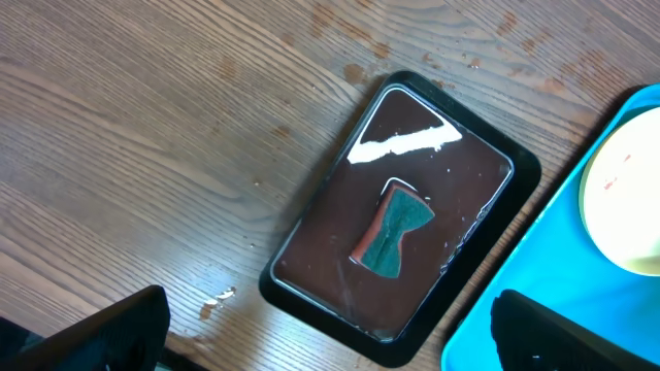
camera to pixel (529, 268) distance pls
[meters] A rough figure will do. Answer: 0.38 m
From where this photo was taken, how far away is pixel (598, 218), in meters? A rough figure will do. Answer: 0.37 m
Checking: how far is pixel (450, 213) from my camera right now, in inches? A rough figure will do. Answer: 15 in
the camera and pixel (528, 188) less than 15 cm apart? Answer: no
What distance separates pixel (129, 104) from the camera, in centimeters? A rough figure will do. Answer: 34 cm
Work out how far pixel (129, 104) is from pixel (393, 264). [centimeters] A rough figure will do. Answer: 33 cm
